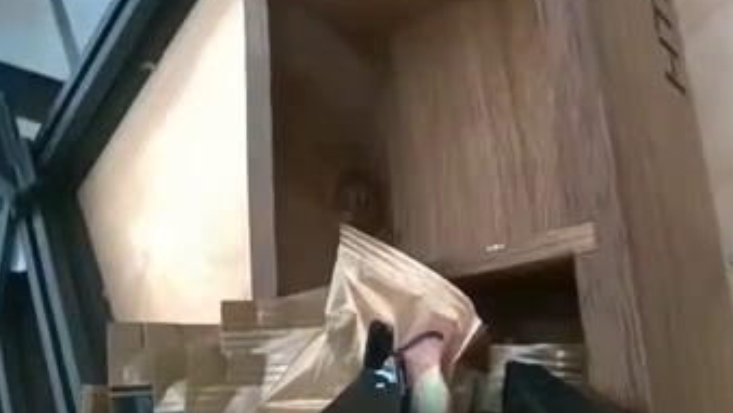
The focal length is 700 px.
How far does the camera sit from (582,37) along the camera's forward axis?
0.096m

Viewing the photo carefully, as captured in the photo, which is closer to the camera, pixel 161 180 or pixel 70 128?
pixel 161 180

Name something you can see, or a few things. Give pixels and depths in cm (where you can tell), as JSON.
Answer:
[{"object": "crumpled tea sachet", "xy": [414, 323], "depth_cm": 10.3}, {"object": "brown wooden tray", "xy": [591, 102]}]

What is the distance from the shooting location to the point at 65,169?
0.290 metres

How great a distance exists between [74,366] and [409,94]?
0.490 ft

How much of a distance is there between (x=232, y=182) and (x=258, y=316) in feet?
0.324

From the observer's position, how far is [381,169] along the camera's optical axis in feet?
0.568

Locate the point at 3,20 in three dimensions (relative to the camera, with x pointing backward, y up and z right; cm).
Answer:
(-279.4, 71.8, -140.9)

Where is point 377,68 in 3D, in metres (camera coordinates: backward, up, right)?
(-0.181, 0.035, 0.003)

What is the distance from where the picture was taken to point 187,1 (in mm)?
259

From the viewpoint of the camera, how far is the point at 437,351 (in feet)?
0.318

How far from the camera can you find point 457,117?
164mm

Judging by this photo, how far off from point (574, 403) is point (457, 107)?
9.2cm

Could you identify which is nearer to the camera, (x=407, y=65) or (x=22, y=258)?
(x=407, y=65)

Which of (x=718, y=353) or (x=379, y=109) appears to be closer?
(x=718, y=353)

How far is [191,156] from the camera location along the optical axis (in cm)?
24.2

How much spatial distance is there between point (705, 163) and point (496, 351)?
0.187ft

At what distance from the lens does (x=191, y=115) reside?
24.6 centimetres
